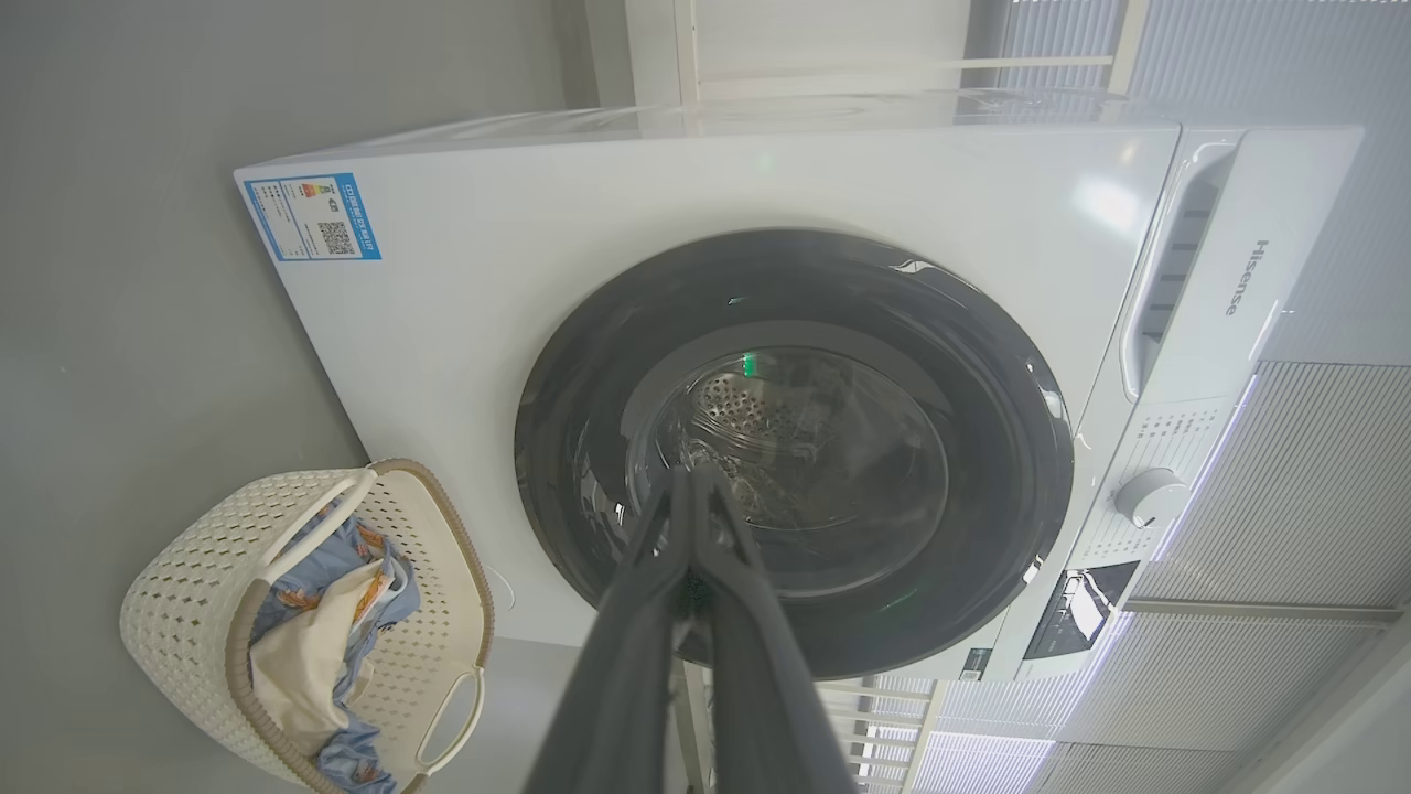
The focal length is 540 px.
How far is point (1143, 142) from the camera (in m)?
0.331
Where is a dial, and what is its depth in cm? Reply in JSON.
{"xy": [1148, 495], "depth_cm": 46.7}
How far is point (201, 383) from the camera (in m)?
0.423
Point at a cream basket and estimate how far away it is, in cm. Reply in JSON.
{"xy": [186, 575], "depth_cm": 35.6}
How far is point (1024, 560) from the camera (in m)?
0.473
